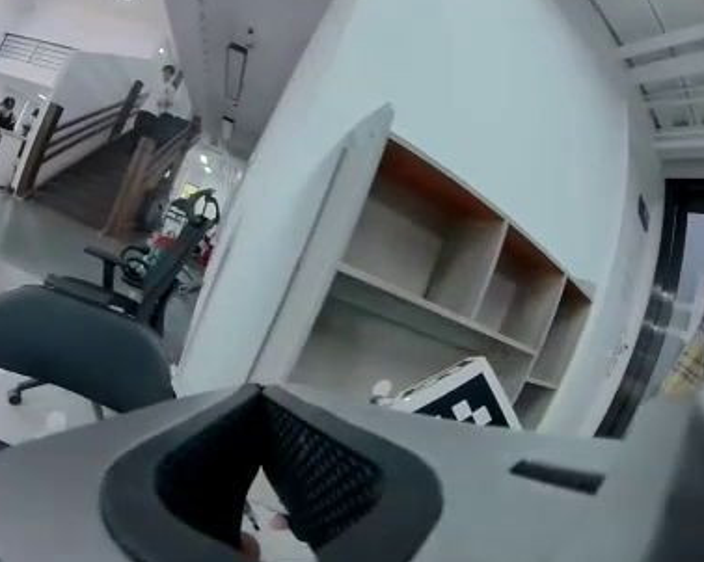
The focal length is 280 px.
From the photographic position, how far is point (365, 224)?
1.853 ft

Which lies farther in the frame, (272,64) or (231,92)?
(231,92)

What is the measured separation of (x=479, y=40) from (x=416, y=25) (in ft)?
0.717

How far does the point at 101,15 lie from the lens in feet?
5.776

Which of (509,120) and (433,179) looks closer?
(433,179)

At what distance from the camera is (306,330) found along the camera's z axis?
0.408 m

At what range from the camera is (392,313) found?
623 mm

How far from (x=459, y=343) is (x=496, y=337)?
142mm

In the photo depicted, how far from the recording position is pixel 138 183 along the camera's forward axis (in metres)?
2.639

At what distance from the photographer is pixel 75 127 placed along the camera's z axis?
89.29 inches

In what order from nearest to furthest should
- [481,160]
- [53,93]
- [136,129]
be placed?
[481,160] → [53,93] → [136,129]

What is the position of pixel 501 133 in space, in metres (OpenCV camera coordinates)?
(0.416, -0.371, 0.689)

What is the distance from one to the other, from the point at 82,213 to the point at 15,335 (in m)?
3.818

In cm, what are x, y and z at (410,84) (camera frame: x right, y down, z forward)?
(15.1, -41.7, 54.7)

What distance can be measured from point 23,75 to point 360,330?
5057 millimetres

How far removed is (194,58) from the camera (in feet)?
8.186

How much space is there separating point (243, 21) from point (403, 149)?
2.863 meters

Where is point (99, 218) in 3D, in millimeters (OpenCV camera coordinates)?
(-3291, -795, 2666)

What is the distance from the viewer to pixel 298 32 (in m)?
1.982

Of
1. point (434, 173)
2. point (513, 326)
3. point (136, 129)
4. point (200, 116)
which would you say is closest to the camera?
point (434, 173)

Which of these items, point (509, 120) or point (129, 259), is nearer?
point (509, 120)

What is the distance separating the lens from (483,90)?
25.15 inches

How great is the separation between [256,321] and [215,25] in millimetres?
3226
